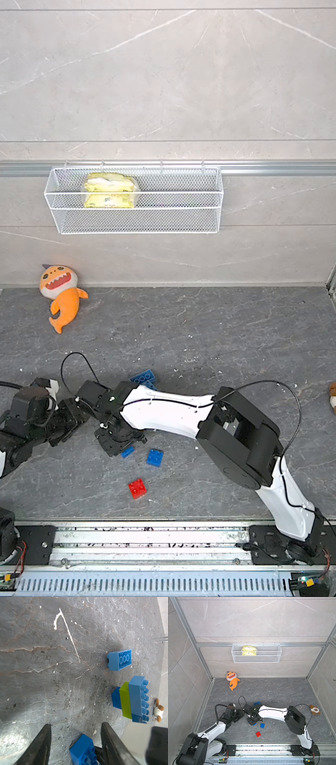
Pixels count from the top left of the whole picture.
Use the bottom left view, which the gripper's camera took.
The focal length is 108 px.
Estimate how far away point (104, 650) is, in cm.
20.3
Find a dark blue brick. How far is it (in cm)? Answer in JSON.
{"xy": [83, 751], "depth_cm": 15.2}
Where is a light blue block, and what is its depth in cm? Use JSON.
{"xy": [134, 697], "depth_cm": 19.4}
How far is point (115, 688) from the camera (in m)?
0.242
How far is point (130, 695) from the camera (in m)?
0.199
